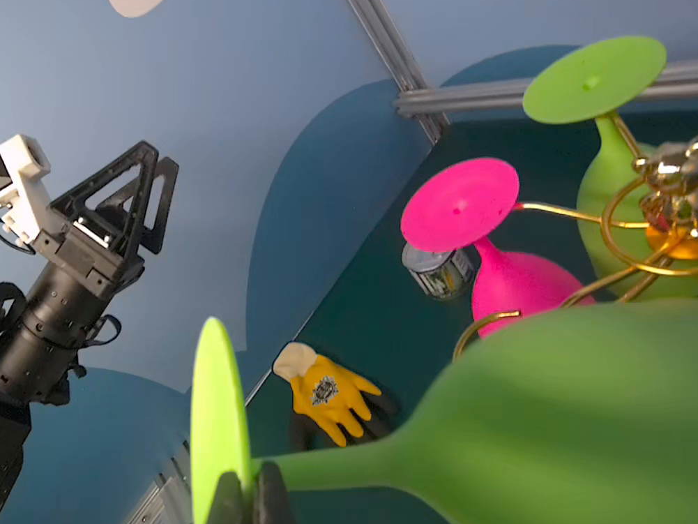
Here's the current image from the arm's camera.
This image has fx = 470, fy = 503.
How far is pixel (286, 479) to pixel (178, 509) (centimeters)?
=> 72.4 centimeters
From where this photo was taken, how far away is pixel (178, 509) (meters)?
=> 0.714 meters
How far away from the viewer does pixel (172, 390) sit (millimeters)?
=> 763 millimeters
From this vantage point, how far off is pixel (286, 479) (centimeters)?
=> 11.0 centimeters
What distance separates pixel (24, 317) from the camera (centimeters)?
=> 30.8 centimeters
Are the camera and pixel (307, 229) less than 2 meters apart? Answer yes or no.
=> yes
